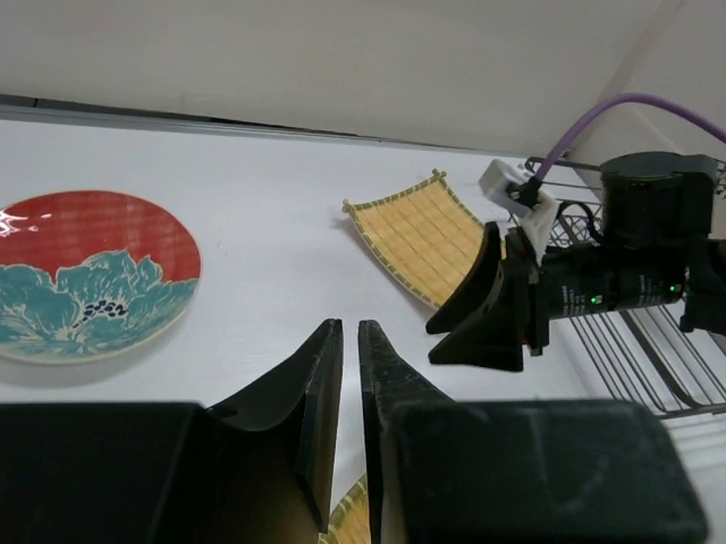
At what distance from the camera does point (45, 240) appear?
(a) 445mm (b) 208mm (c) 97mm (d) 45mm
(a) 445mm
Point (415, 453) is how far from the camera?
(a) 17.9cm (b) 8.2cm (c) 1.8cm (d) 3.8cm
(d) 3.8cm
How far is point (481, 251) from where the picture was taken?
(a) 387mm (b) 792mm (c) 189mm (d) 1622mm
(a) 387mm
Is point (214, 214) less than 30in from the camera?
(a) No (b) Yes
(b) Yes
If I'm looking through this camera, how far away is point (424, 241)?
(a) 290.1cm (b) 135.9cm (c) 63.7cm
(c) 63.7cm
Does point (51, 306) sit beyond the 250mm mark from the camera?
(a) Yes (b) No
(a) Yes
